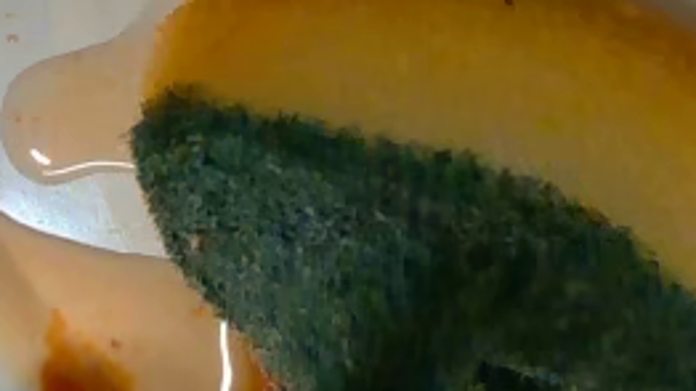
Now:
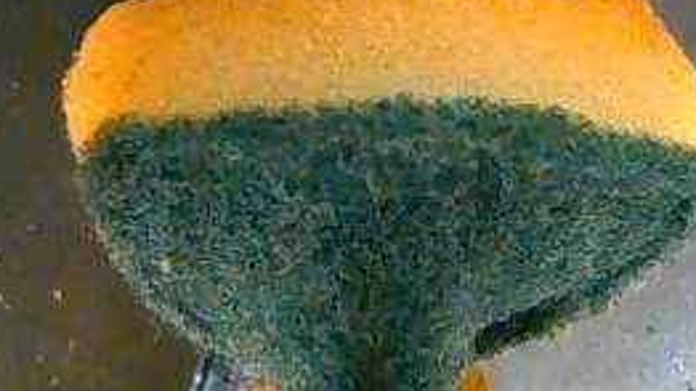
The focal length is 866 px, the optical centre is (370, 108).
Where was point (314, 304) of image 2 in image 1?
moved
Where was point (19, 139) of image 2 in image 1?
out of view
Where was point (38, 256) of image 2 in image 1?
out of view
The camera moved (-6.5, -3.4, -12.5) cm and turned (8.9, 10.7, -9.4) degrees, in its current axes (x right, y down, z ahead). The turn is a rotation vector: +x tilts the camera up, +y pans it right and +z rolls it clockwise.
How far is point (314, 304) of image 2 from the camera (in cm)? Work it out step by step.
In image 1: it moved, so can't triangulate
Estimated depth ≈ 6.8 cm
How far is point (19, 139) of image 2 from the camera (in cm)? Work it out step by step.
In image 1: out of view, so can't triangulate
Estimated depth ≈ 20.7 cm
